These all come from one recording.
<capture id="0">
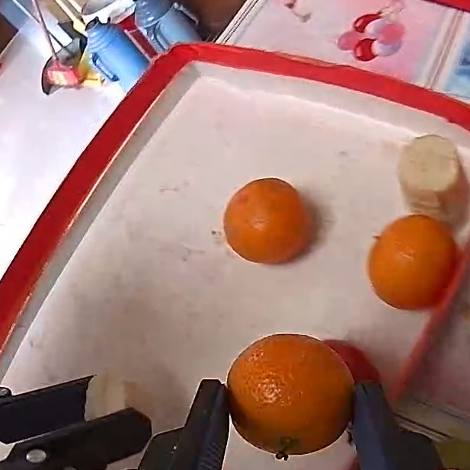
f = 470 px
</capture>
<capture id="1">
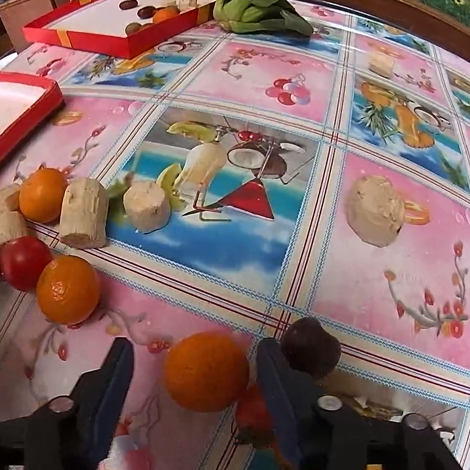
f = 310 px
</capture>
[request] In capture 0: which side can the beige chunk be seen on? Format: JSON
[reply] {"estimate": "right"}
